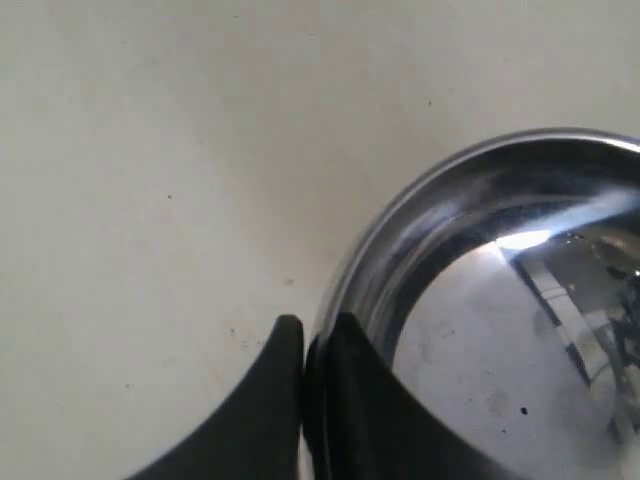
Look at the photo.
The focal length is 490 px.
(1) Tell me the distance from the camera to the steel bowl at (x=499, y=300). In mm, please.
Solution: About 146 millimetres
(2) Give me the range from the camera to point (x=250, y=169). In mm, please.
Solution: About 214 millimetres
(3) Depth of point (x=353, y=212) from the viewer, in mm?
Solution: About 210 millimetres
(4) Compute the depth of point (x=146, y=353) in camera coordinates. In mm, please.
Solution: About 200 millimetres
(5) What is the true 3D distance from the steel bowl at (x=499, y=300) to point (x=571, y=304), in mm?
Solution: About 21 millimetres
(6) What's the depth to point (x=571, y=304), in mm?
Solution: About 146 millimetres
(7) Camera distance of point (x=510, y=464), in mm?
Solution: About 138 millimetres
